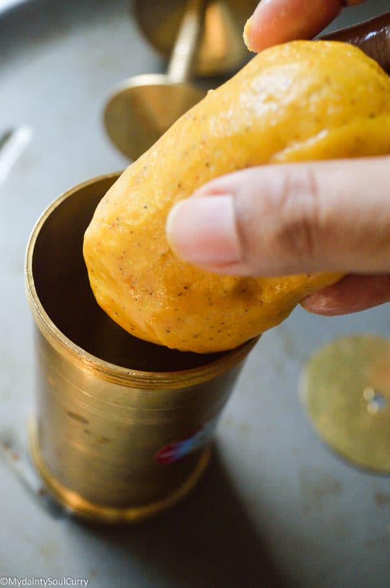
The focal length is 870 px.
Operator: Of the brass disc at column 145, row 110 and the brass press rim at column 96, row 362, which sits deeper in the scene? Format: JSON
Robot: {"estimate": "brass disc"}
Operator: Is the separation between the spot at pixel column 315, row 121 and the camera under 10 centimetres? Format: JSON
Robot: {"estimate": false}
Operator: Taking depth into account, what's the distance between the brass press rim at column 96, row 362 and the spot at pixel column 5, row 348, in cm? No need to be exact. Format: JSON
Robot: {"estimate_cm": 11}
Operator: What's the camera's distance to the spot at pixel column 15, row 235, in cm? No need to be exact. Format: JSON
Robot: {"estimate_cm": 32}
